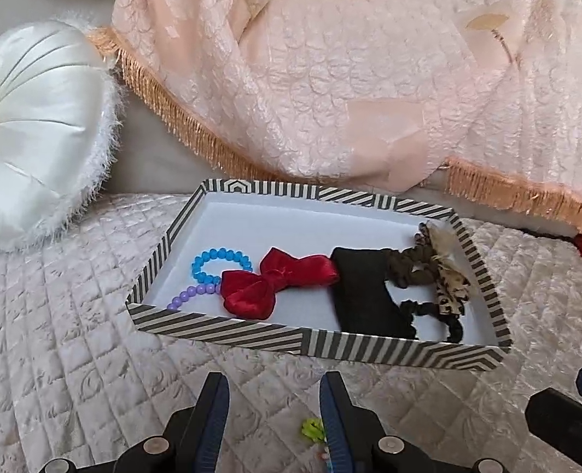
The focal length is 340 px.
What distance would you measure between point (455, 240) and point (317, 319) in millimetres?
219

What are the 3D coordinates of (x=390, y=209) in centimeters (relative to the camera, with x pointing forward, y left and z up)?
(42.2, -12.8, 3.7)

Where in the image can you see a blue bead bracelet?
(215,255)

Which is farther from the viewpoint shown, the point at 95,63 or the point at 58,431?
the point at 95,63

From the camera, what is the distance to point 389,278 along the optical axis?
1.103 ft

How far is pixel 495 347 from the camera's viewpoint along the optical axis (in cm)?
22.6

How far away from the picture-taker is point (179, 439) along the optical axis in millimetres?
73

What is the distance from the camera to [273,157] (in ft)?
1.360

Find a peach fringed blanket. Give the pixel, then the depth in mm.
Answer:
(385,65), 397 mm

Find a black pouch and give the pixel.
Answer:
(366,289)

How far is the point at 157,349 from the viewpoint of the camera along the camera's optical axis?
10.09 inches

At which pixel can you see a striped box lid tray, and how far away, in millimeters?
[319,336], 238 millimeters

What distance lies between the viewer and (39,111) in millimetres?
322

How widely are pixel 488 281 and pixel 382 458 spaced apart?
295mm

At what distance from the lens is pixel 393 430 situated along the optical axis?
0.677ft

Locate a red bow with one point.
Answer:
(275,278)

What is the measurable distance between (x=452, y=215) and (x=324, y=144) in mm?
188

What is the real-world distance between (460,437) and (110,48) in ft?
1.960

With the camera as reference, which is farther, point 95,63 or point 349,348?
point 95,63

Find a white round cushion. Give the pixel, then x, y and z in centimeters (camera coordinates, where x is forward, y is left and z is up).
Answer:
(24, 136), at (31.8, 33.3, 14.7)

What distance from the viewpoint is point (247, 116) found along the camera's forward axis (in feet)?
1.270

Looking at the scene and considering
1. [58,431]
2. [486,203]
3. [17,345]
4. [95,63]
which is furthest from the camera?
[486,203]

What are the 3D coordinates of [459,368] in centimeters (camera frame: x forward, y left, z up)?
(24.8, -14.8, -10.8)
